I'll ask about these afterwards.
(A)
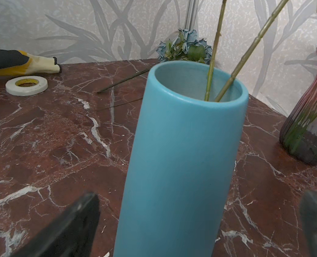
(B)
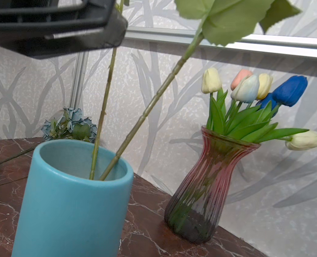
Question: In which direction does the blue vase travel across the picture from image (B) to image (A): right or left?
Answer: right

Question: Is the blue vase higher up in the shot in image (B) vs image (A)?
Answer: no

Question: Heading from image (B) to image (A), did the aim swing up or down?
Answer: down

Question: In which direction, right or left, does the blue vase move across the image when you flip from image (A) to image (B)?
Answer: left

